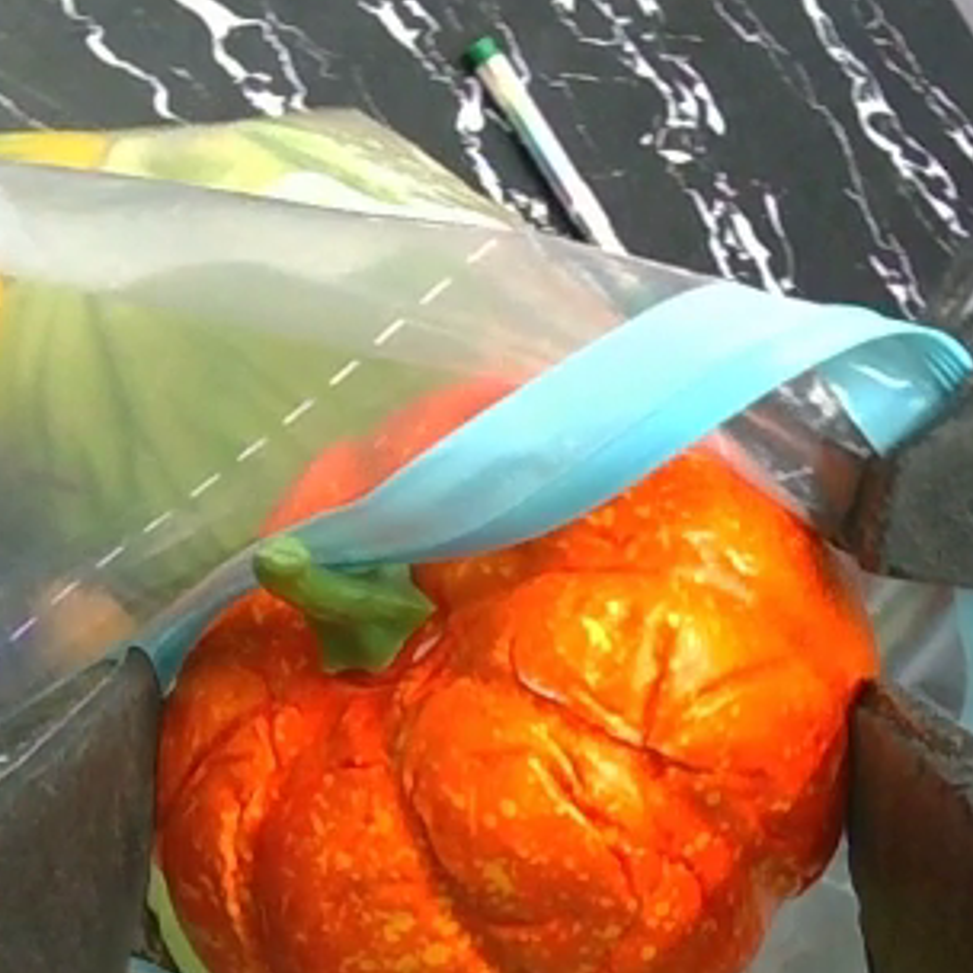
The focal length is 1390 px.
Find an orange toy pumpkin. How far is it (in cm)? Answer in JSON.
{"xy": [497, 766], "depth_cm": 12.3}
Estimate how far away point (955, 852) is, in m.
0.106
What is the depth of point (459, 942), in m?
0.125
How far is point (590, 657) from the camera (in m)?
0.125
